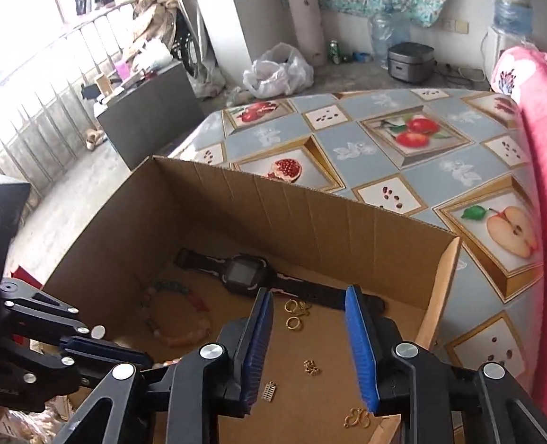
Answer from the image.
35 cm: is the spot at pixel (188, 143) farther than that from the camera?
yep
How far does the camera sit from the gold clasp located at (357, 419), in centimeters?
approx. 18.0 cm
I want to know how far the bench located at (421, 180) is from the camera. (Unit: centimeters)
approx. 31.4 cm
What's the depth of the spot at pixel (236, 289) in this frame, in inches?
approx. 10.9 in
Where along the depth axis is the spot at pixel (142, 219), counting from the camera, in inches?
approx. 11.8 in
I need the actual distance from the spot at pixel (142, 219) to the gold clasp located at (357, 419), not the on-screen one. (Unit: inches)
approx. 11.2 in
